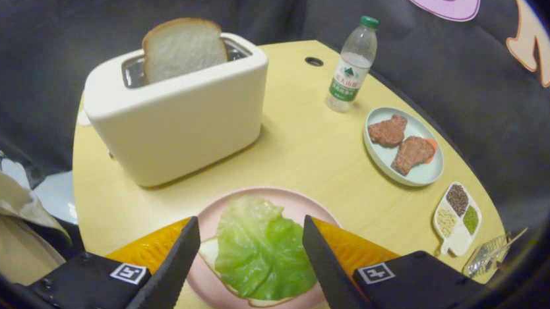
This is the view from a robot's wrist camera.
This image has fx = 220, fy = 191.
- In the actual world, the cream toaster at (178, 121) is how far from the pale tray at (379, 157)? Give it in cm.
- About 30.5 cm.
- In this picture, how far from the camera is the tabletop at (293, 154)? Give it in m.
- That's 0.353 m.
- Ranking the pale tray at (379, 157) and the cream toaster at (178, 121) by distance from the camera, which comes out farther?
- The pale tray, I'd say.
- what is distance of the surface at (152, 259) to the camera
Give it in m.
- Roughly 0.080 m from the viewpoint.
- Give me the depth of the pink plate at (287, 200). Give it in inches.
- 10.7 in from the camera.
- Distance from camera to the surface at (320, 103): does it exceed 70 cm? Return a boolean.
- false
